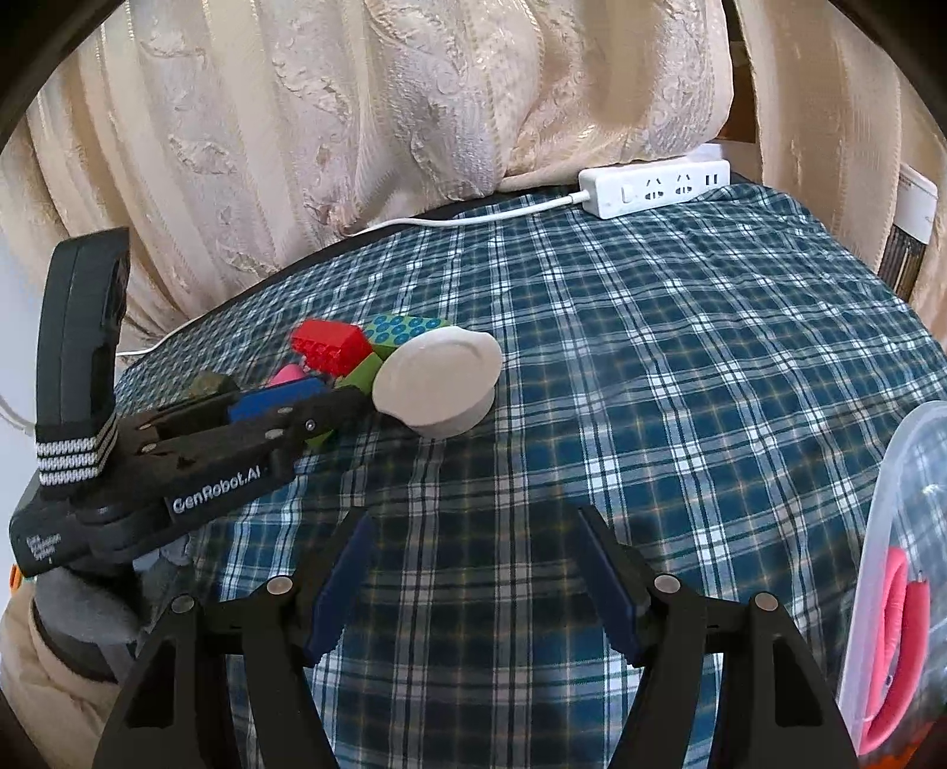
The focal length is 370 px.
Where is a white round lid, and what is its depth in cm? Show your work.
Location: (442, 372)
Edge pixels: (373, 397), (501, 354)
Apparent span = √((501 − 373)² + (397 − 354)²) = 135 px
Real span ≈ 6.6 cm
Depth = focal length × real span / apparent span = 370 × 6.6 / 135 = 18.1 cm
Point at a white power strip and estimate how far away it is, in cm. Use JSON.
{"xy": [619, 190], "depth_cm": 26.2}
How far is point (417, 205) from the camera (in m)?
0.38
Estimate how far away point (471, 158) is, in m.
0.29
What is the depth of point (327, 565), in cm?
8.1
